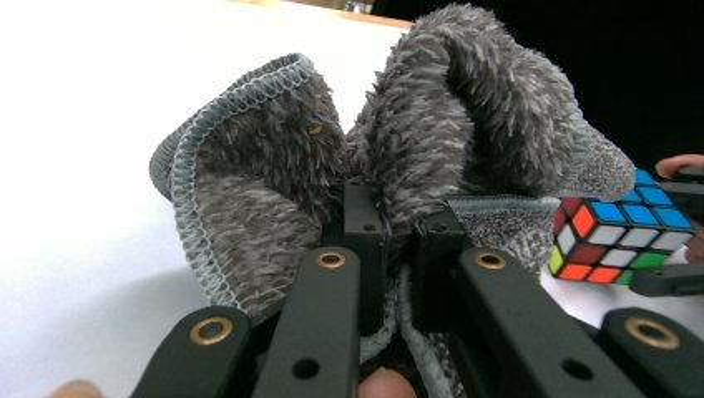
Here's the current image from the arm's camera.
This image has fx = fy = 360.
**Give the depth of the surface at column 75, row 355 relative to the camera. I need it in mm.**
123 mm, roughly.

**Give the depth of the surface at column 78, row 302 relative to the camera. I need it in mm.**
135 mm, roughly.

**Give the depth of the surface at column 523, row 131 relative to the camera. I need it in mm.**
90 mm, roughly.

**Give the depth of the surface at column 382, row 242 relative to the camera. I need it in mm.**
81 mm, roughly.

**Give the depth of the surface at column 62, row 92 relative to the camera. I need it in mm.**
204 mm, roughly.

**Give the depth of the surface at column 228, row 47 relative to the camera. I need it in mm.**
311 mm, roughly.

